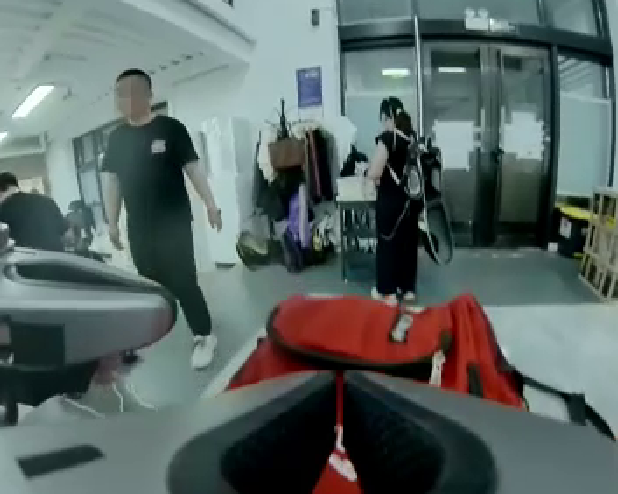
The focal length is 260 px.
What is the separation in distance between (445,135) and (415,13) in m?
1.532

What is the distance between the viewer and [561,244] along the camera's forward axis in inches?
93.83

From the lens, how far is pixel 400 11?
2.342 m

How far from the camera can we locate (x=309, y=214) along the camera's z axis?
8.631 ft

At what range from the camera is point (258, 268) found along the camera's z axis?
9.409 feet

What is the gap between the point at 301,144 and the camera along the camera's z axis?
2.436 m

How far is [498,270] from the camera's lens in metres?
2.245

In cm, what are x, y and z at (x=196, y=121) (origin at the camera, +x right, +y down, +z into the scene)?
(-148.9, -161.5, 318.1)

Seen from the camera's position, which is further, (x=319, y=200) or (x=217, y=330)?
(x=319, y=200)

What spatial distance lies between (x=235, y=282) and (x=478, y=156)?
3014 millimetres

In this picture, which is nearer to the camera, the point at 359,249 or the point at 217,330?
the point at 217,330

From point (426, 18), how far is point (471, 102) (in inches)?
44.73

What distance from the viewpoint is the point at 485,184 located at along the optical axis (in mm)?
2639

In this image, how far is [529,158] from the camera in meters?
2.369

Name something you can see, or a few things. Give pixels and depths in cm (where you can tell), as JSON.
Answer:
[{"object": "backpack", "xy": [373, 330], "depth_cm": 27.7}, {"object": "glass doors", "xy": [461, 112]}]

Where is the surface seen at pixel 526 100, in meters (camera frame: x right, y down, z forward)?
(2.436, -1.693, 2.188)

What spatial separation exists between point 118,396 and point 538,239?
4209 millimetres

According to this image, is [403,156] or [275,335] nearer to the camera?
[275,335]
